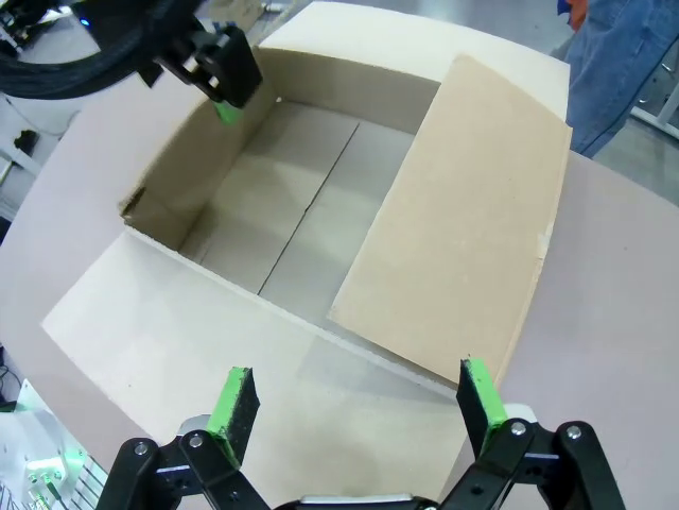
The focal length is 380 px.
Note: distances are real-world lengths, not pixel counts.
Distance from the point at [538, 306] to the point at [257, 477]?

about 291 mm

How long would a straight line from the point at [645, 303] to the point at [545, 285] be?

about 126 mm

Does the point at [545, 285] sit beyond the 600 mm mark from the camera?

no

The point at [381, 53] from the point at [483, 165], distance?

about 186 mm

